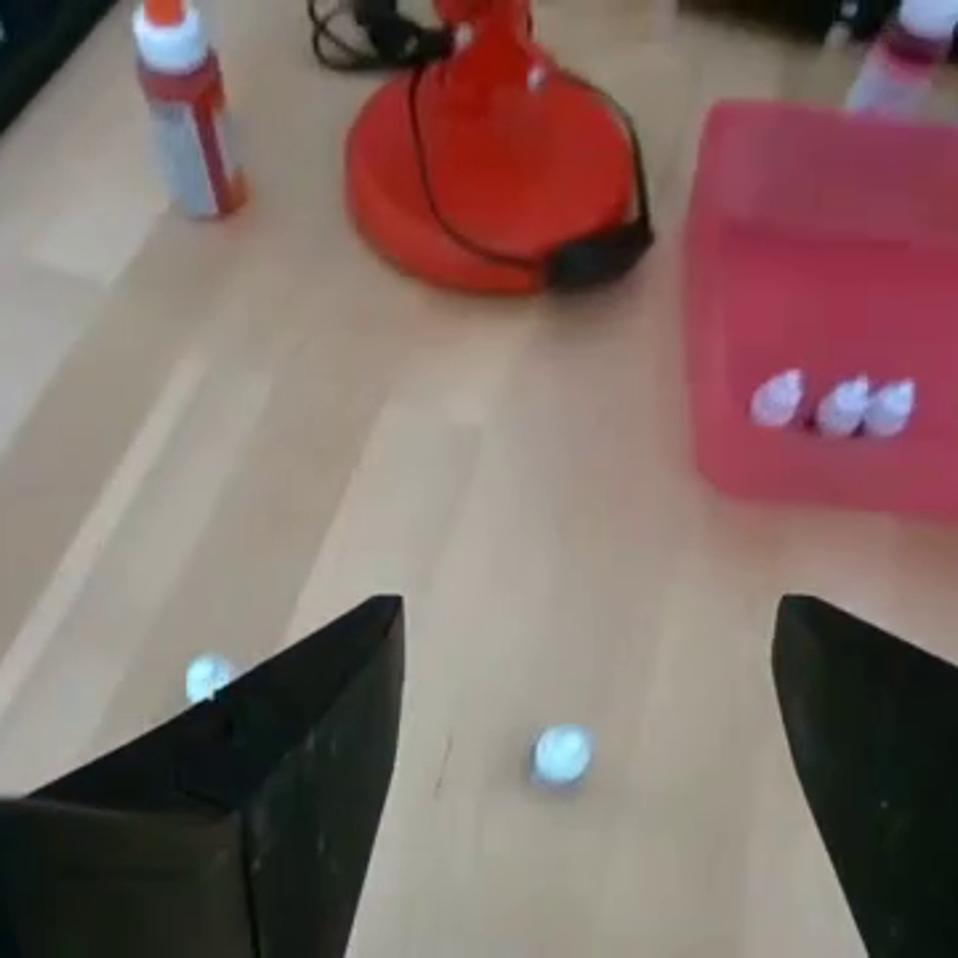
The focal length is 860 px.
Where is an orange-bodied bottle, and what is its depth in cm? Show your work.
Pixel: (179, 70)
Endpoints: (153, 116), (223, 98)
Span in pixels = √((223 − 153)² + (116 − 98)²) = 72 px
Real span ≈ 3.1 cm
Distance from the camera = focal length × real span / span in pixels = 860 × 3.1 / 72 = 37.0 cm
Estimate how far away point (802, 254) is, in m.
0.452
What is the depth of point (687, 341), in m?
0.414
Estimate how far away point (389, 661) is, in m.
0.096
